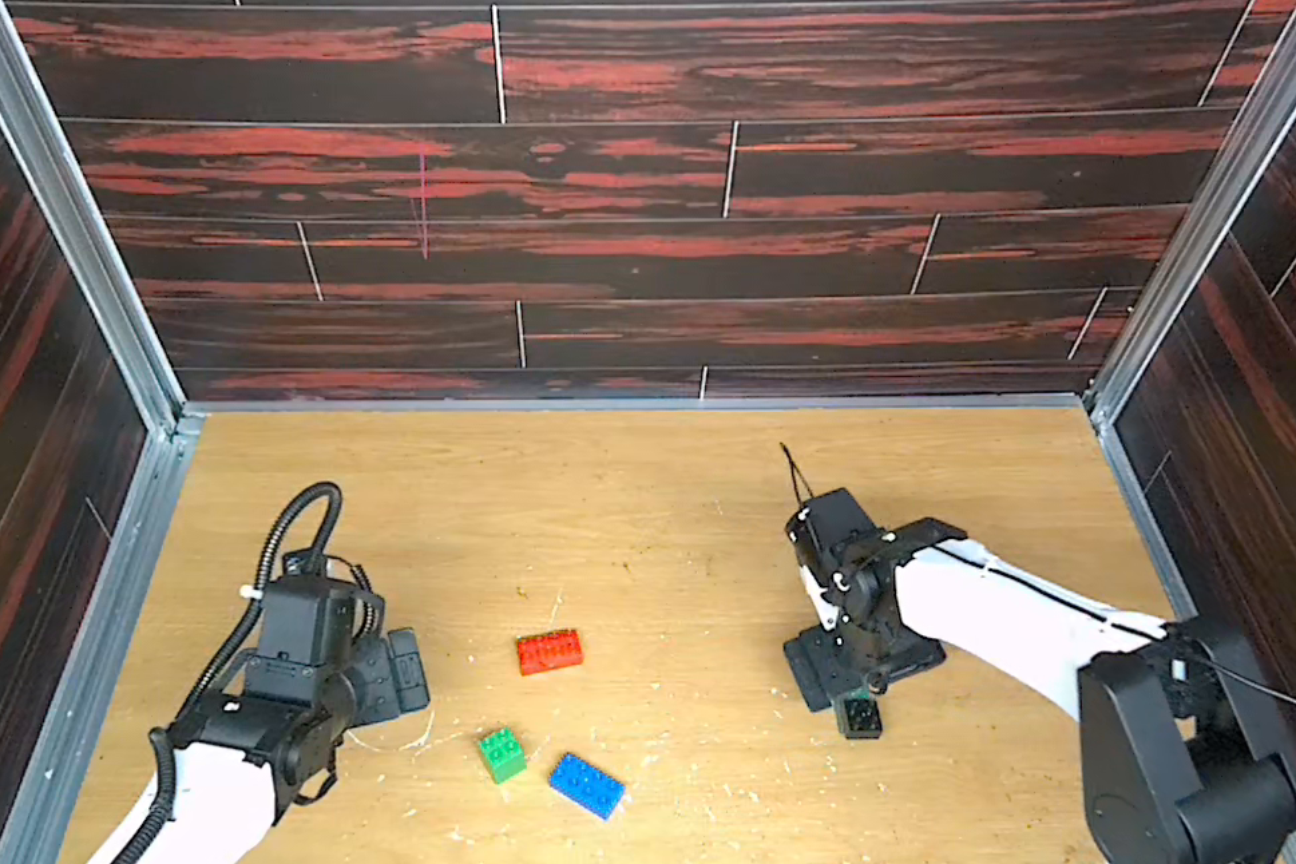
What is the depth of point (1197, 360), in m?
1.078
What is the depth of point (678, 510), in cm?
112.7
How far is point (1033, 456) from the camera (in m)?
1.181
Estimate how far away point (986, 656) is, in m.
0.625
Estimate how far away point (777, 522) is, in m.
1.115
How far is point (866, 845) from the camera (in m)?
0.886
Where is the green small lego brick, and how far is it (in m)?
(504, 756), 0.898 m
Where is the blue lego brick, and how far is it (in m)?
(601, 793), 0.894 m
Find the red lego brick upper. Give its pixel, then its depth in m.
(536, 653), 0.986 m
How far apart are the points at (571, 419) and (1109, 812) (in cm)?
81.0
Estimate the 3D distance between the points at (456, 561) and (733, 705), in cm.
33.8
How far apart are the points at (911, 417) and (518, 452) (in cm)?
48.6
